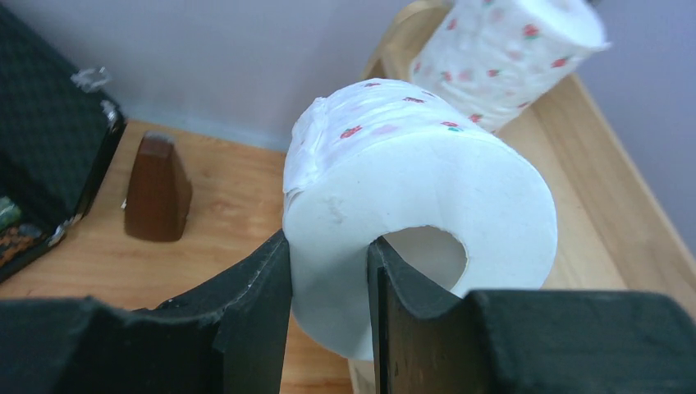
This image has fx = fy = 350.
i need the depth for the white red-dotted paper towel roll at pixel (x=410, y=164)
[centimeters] 11.9 cm
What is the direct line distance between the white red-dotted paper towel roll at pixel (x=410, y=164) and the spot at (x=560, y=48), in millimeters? 202 mm
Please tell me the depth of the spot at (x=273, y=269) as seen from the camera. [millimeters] 106 mm
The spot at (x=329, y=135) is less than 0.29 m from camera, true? yes
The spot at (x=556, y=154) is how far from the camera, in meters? 0.381 m
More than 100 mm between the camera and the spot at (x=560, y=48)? yes
